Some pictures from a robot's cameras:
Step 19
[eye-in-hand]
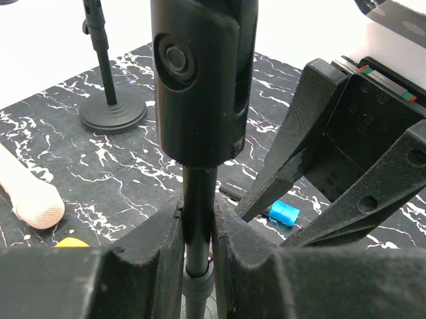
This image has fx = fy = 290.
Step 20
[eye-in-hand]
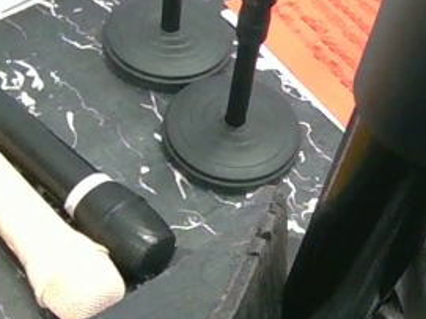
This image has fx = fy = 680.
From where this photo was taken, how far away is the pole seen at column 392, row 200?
9.6 cm
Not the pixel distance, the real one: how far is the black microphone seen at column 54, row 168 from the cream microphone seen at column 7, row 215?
4.4 cm
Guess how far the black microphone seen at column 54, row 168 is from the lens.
49.6 cm
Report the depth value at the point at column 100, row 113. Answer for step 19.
45.8 cm
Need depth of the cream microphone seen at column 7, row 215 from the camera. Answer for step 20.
47.5 cm
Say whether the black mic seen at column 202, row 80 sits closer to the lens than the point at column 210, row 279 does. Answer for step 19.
yes
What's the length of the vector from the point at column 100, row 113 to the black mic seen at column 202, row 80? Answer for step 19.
42.6 cm
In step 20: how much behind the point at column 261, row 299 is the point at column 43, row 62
49.2 cm
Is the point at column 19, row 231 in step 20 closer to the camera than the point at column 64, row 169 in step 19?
no
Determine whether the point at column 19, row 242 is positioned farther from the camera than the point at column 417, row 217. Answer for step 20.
yes
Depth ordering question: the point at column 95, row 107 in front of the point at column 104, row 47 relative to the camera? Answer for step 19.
no
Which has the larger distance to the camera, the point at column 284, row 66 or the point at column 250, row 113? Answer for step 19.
the point at column 284, row 66
